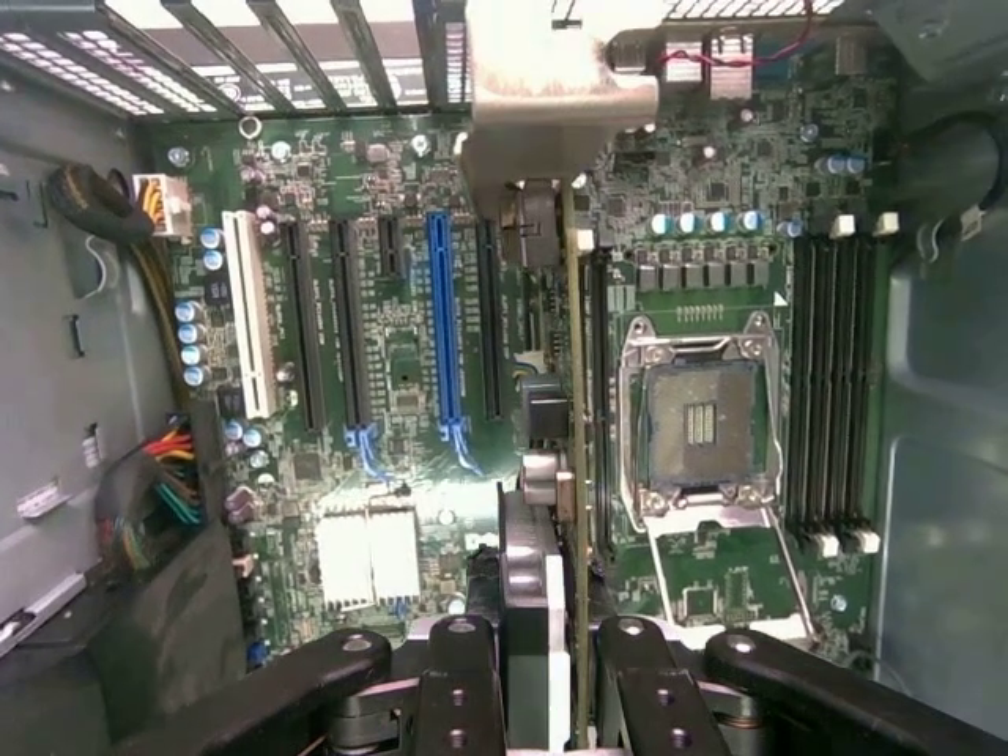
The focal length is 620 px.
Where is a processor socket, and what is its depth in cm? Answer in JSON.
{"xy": [701, 418], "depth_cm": 28.8}
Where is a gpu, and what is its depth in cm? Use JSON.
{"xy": [536, 552], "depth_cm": 12.4}
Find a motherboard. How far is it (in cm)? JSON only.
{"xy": [394, 237], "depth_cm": 25.6}
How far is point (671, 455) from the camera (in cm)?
28.9
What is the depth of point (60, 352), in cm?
20.1
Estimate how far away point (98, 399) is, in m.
0.219
